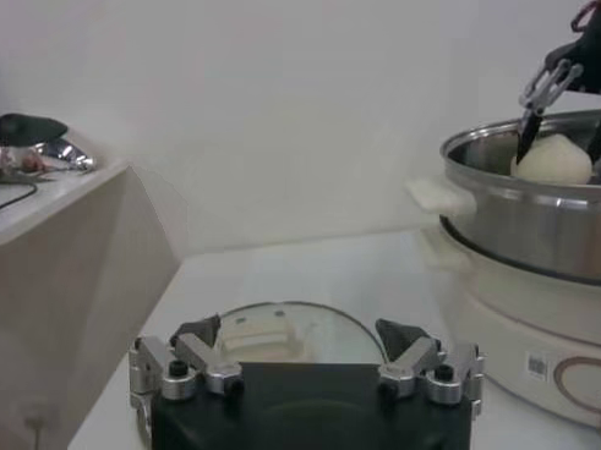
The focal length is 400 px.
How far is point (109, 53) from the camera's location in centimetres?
67.0

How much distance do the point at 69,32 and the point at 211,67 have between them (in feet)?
0.81

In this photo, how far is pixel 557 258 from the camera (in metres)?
0.30

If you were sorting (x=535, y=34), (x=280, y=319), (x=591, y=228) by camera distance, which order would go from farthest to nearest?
(x=535, y=34) → (x=280, y=319) → (x=591, y=228)

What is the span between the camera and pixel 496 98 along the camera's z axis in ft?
2.21

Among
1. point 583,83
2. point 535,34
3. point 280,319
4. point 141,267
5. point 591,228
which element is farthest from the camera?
point 141,267

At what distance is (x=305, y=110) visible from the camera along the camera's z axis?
0.70m

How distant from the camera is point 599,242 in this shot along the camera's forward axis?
278 millimetres

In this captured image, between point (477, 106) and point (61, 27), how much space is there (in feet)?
2.34

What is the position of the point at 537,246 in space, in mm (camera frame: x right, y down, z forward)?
(178, 16, 307)

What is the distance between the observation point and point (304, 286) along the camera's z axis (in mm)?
625

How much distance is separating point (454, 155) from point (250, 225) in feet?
1.44

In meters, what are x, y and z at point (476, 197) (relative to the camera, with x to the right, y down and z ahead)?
(0.147, -0.023, 0.341)

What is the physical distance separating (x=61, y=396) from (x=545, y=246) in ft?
3.57

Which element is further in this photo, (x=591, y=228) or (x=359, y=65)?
(x=359, y=65)

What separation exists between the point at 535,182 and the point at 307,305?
13.80 inches

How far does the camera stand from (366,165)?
2.389 feet

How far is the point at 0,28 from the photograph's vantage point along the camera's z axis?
26.05 inches

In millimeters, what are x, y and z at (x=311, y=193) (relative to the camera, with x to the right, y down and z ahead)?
(19, -58, 751)

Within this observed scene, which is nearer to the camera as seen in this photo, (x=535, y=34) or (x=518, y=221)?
(x=518, y=221)

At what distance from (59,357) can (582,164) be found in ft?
3.45

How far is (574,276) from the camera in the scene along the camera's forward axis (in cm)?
29.6

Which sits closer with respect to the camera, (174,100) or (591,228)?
(591,228)
